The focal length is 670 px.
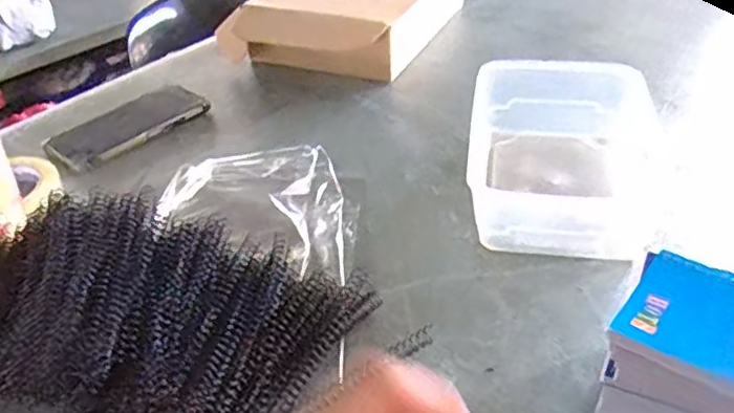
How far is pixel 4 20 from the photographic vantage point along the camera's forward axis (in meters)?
1.25

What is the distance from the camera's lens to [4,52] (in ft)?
4.13

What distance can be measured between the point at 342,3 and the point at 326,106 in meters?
0.16

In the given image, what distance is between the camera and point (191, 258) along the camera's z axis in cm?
48.6

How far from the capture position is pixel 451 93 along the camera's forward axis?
2.645 feet

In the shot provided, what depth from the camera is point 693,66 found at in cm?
89.6

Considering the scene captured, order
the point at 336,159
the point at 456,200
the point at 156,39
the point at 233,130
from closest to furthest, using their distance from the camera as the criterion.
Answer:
the point at 456,200 < the point at 336,159 < the point at 233,130 < the point at 156,39

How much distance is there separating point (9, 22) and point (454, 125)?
3.119 feet

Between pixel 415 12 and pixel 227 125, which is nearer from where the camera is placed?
pixel 227 125

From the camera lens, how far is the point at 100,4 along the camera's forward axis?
138.8cm

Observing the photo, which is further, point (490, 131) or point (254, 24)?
point (254, 24)

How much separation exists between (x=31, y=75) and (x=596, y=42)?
1.05 m

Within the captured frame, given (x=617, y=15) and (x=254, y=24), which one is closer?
(x=254, y=24)

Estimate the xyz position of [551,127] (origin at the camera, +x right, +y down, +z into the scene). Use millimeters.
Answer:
(196, -84, 717)

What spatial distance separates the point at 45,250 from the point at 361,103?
0.43m

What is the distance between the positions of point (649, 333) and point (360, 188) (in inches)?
13.31

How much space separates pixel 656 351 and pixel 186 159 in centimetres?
51.5

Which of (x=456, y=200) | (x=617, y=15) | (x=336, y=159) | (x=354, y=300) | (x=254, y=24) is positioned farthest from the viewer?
(x=617, y=15)

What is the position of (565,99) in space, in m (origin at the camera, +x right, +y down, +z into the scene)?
(0.210, -0.113, 0.710)

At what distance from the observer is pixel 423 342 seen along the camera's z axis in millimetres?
486

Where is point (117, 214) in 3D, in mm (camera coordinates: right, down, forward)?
(-181, 6, 490)

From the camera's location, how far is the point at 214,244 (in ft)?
1.66

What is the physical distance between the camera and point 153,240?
1.584 feet
